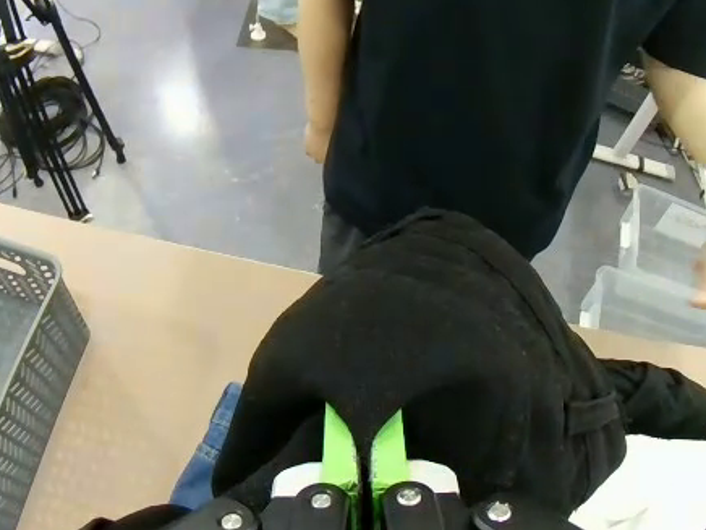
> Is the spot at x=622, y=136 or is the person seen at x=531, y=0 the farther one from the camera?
the spot at x=622, y=136
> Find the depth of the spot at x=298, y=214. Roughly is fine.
about 174 cm
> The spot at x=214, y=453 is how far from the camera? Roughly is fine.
about 52 cm
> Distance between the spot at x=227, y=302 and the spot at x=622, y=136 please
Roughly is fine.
about 174 cm
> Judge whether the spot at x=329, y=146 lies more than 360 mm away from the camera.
yes
